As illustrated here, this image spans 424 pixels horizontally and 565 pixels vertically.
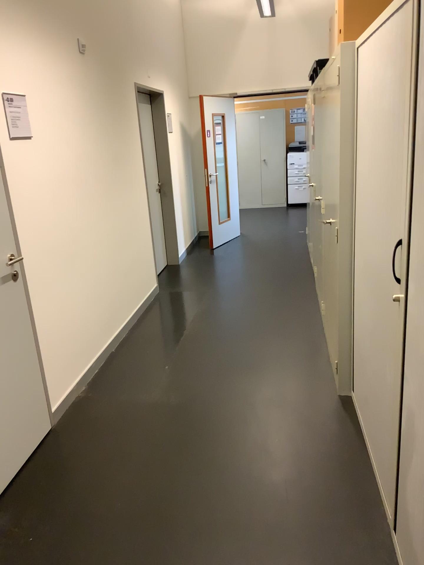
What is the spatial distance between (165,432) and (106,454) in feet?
1.09

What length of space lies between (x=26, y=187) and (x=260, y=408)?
176cm

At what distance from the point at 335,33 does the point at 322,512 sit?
2.37 metres

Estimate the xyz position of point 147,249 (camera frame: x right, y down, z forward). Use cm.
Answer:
(-64, -27, 476)

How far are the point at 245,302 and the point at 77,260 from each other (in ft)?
6.09

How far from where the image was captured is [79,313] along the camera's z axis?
3.06 m

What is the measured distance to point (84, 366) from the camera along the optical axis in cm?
314

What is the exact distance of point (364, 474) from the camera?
6.98 feet

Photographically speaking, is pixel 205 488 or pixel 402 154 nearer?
pixel 402 154

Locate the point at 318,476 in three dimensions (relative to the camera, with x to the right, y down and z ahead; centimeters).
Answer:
(49, 91, 213)

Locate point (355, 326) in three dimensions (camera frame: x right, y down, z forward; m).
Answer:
(0.72, 0.25, 2.34)

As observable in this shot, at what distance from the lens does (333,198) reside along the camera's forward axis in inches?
113

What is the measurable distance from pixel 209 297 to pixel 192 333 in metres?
0.85

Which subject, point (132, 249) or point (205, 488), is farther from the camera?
point (132, 249)

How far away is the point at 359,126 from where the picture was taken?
2.12 m

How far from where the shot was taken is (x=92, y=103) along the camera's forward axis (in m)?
3.37

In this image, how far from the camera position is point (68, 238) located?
292 centimetres

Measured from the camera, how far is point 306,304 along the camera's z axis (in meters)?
4.25

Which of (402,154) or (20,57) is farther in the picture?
(20,57)

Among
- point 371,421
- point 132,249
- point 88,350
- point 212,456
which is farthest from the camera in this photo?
point 132,249

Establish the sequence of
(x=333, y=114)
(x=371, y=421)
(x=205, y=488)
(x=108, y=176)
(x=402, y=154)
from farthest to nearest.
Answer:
(x=108, y=176) > (x=333, y=114) > (x=205, y=488) > (x=371, y=421) > (x=402, y=154)

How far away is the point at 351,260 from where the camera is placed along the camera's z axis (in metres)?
2.52

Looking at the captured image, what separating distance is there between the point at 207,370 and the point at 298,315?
1.17 m
